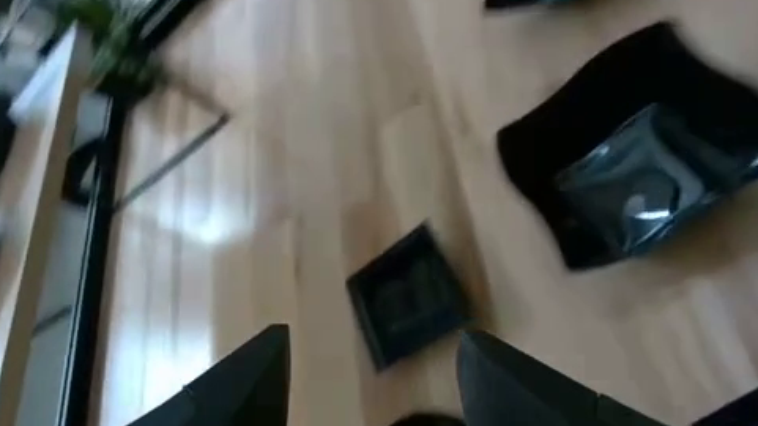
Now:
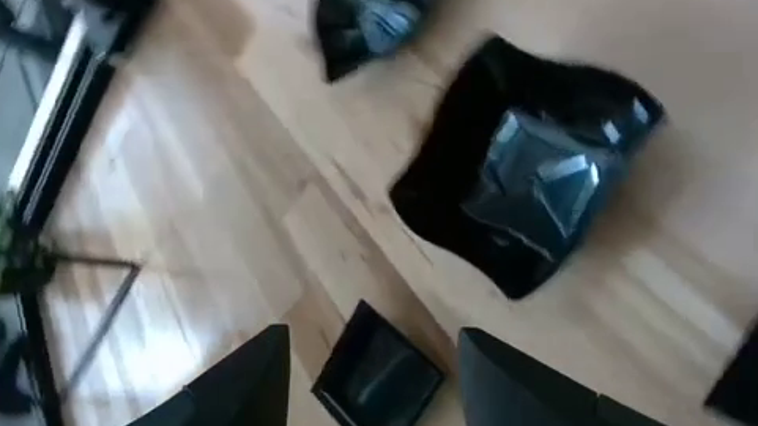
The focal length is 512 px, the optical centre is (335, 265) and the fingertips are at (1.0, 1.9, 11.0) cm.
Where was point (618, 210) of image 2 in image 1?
[704, 233]
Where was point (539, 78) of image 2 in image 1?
[695, 81]
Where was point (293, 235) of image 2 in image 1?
[385, 142]
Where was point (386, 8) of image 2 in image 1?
out of view
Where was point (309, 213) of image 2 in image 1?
[410, 127]
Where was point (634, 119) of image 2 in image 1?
[755, 159]
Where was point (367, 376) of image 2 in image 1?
[399, 289]
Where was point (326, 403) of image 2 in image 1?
[355, 298]
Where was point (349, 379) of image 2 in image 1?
[381, 286]
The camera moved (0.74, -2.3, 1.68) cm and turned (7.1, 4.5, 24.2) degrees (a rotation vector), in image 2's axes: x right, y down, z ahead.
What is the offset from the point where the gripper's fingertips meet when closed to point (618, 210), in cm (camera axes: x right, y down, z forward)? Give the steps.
In image 1: (704, 233)
Lens distortion: small
Without the rotation = (704, 233) rotated by (-7.1, -4.5, -24.2) degrees = (612, 164)
Shift in y = 164 - 210 = -46 px
Pixels from centre = 164 - 265 = -101 px
Depth = (focal length * move down - pixels from centre * move ahead) / shift = (512 * (-2.3) - (-101) * 1.68) / (-46) = (-1177.6 - (-169.68)) / (-46) = -1007.92 / (-46) = 21.9 cm
Right of the camera = (x - centre x) * depth / focal length = (618 - 335) * 21.9 / 512 = 12.1 cm
Down from the camera = (y - centre y) * depth / focal length = (210 - 265) * 21.9 / 512 = -2.4 cm
From the fingertips = (right, down, depth) - fingertips = (12.1, -2.4, 21.9) - (1.0, 1.9, 11.0) = (11.1, -4.3, 10.9) cm
If I closed now, would that point be between the fingertips? no
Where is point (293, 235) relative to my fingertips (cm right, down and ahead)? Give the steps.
In image 1: (385, 142)
Lens distortion: small
Without the rotation = (385, 142) rotated by (-7.1, -4.5, -24.2) degrees = (305, 205)
Shift in y = 205 - 235 = -30 px
Pixels from centre = 205 - 265 = -60 px
Depth = (focal length * move down - pixels from centre * move ahead) / shift = (512 * (-2.3) - (-60) * 1.68) / (-30) = (-1177.6 - (-100.8)) / (-30) = -1076.8 / (-30) = 35.9 cm
Right of the camera = (x - centre x) * depth / focal length = (293 - 335) * 35.9 / 512 = -2.9 cm
Down from the camera = (y - centre y) * depth / focal length = (235 - 265) * 35.9 / 512 = -2.1 cm
From the fingertips = (right, down, depth) - fingertips = (-2.9, -2.1, 35.9) - (1.0, 1.9, 11.0) = (-3.9, -4.0, 24.9) cm
If I closed now, would that point be between the fingertips? no
